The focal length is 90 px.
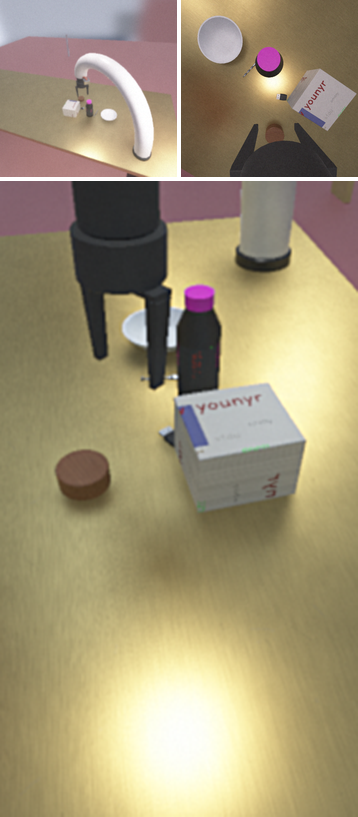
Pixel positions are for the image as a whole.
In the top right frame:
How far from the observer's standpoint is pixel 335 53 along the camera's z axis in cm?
23.1

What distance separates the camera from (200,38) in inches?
8.49

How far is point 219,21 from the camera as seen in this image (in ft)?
0.702

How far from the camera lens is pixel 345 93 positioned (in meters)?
0.178

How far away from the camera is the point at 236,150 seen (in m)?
0.272

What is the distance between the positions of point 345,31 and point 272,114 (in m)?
0.279

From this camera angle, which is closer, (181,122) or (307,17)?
(307,17)

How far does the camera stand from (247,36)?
0.230 m

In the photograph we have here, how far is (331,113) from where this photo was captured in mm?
184

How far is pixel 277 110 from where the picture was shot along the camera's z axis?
9.97 inches

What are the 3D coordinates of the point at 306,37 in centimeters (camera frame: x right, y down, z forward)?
(9.1, -12.7, 22.8)

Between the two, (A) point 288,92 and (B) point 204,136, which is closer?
(A) point 288,92

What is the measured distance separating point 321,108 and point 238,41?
23.7 cm

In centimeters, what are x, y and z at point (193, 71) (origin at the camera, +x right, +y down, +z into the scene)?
(-19.8, -4.3, 24.4)

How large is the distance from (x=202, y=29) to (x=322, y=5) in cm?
28.5

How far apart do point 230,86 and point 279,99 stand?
0.135 m

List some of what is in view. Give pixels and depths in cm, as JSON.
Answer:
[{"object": "box", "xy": [320, 98], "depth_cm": 18.0}, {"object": "cylinder", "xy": [274, 133], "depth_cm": 24.0}, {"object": "bottle", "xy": [269, 62], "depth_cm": 11.9}, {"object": "plug", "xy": [281, 96], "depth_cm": 24.1}, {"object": "bowl", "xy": [219, 39], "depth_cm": 22.8}]
